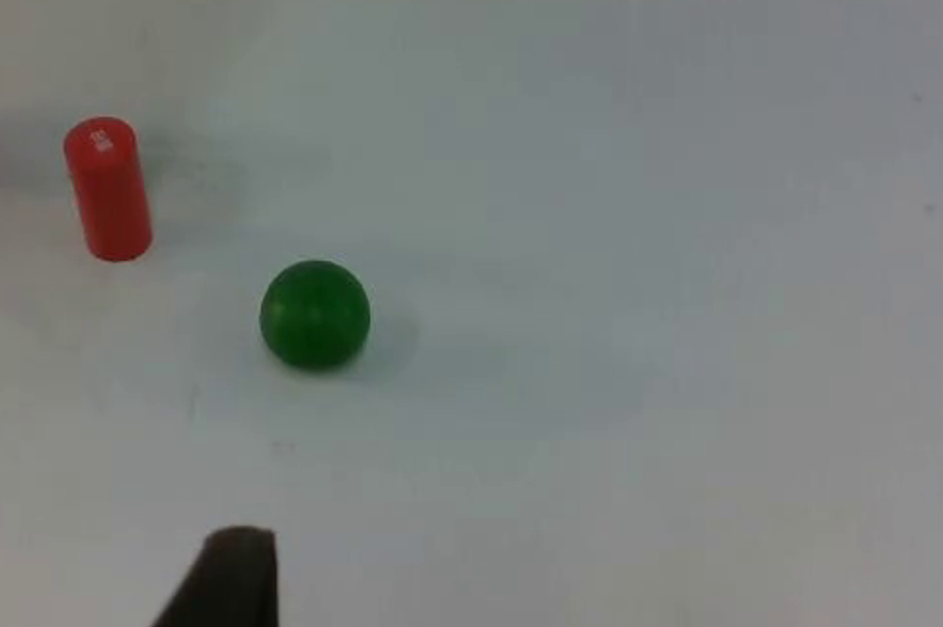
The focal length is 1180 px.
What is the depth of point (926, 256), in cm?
51.6
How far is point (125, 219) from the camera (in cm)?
49.3
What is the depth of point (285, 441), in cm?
45.2
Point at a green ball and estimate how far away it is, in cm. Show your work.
Position in the image: (316, 306)
Edge pixels: (260, 315), (369, 315)
Span in pixels = 369 - 260 = 109 px
Physical span: about 4.2 cm
Distance from the camera = focal length * physical span / span in pixels = 1180 * 4.2 / 109 = 45.5 cm
